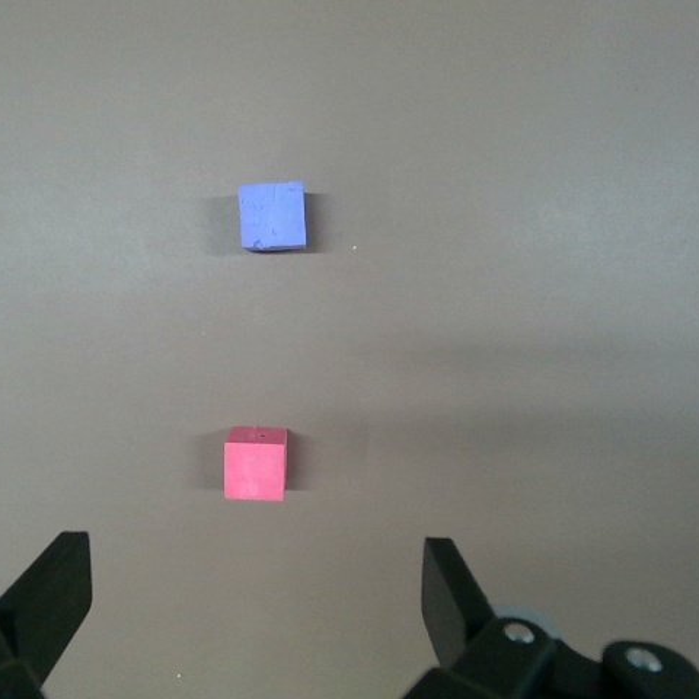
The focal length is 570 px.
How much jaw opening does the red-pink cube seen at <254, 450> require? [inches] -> Just about 2.5 inches.
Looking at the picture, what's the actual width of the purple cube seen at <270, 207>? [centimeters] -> I'd put it at 5.9 centimeters.
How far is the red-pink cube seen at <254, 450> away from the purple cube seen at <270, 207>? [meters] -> Estimated: 0.236 meters.
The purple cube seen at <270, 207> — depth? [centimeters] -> Approximately 53.0 centimeters.
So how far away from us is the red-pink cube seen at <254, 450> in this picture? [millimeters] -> It's roughly 561 millimeters from the lens.
